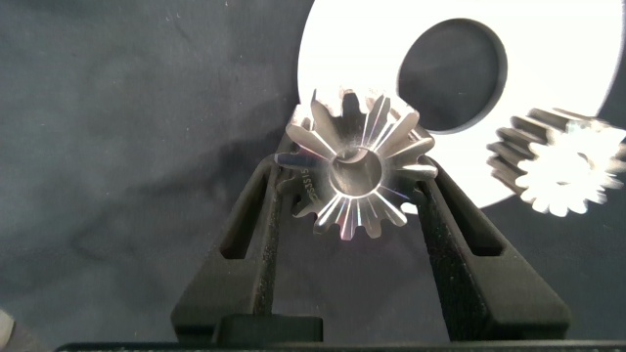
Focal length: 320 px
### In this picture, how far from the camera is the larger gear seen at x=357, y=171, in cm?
10 centimetres

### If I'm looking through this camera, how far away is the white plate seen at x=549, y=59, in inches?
5 inches

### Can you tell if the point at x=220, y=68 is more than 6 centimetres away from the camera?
yes

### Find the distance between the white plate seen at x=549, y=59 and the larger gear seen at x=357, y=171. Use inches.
4 inches

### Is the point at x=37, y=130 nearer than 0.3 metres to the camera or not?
yes

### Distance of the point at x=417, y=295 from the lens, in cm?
20 centimetres

